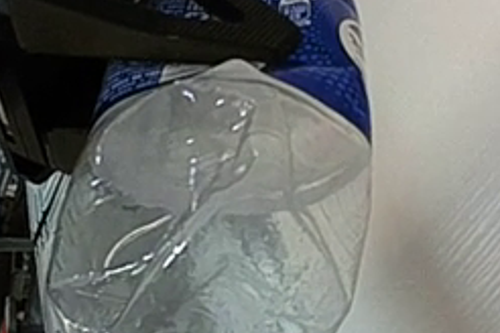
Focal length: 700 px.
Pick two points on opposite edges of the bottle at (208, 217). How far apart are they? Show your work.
Real size ~ 6.6 cm
Edges: (76, 172), (356, 269)
Size in pixels = sqrt((356 - 76)**2 + (269 - 172)**2) = 296 px
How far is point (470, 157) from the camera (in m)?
0.393
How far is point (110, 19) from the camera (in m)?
0.183
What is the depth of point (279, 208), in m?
0.140
